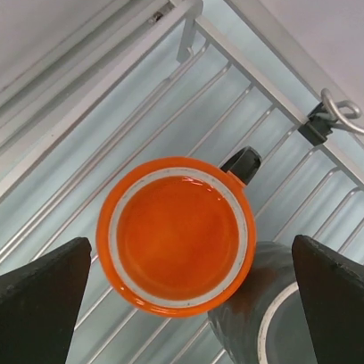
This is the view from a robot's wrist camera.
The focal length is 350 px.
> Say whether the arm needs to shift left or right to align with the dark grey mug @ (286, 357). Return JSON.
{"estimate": "right"}
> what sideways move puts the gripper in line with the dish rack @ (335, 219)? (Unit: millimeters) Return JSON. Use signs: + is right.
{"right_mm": 132}
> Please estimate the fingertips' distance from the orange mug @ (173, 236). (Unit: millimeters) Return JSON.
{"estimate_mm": 31}
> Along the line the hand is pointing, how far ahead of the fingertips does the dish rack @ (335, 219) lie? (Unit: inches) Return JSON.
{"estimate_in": 4.4}
